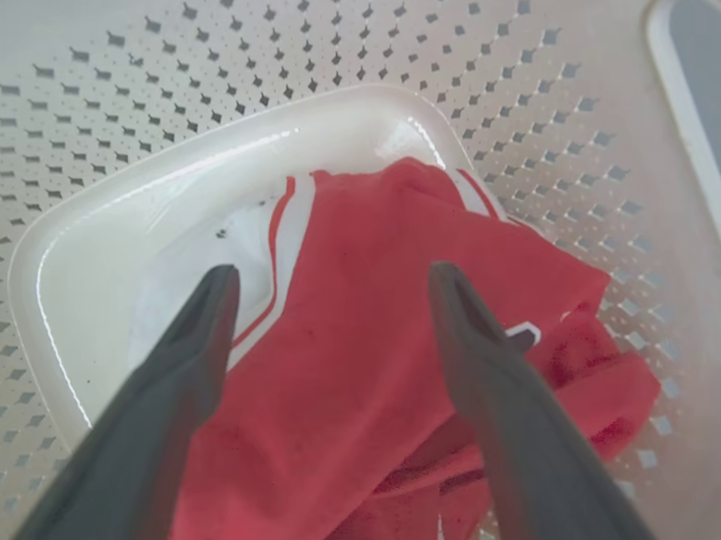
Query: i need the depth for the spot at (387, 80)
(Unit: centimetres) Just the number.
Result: 23.2
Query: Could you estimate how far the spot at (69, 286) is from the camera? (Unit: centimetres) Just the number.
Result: 24.2
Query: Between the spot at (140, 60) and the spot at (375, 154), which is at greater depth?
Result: spot at (375, 154)
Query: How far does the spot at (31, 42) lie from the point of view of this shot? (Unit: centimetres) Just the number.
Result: 13.4
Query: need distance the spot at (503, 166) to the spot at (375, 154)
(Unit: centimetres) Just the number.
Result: 6.6
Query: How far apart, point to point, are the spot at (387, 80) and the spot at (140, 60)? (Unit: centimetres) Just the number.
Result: 11.5
